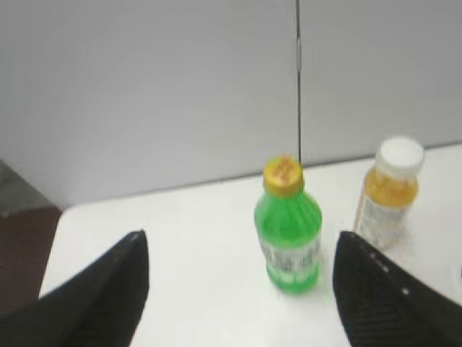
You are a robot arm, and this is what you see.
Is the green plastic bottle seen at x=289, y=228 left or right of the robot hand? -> right
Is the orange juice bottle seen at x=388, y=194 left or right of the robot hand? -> right
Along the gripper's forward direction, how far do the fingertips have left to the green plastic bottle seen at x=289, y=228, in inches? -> 6.6 inches
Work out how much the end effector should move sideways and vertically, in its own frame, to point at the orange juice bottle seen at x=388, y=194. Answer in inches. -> right: 6.0 inches; down: 3.2 inches
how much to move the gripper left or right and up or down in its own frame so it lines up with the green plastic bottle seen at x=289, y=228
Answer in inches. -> right: 1.8 inches; down: 3.5 inches
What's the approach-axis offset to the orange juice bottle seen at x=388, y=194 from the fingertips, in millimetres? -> 224 millimetres
